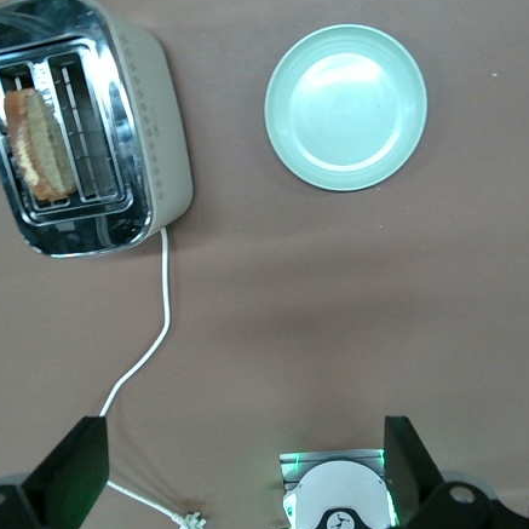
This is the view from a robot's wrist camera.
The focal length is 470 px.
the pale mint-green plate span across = 19.8 cm.
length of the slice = 10.4 cm.
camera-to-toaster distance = 43.7 cm.
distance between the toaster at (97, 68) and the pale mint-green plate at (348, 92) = 29.9 cm.
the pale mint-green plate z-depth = 58.8 cm.
